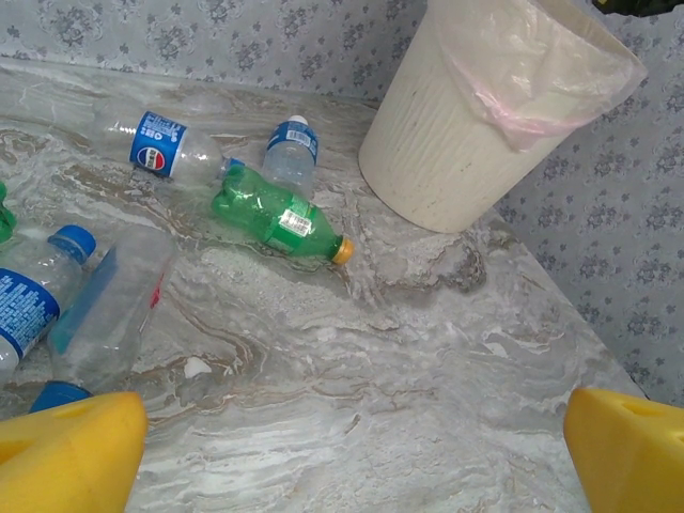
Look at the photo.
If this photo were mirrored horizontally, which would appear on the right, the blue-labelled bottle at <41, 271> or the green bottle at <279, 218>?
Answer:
the blue-labelled bottle
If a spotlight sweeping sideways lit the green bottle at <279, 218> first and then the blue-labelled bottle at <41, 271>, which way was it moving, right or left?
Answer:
left
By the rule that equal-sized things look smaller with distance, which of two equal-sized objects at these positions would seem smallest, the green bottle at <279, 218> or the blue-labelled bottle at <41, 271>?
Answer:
the green bottle
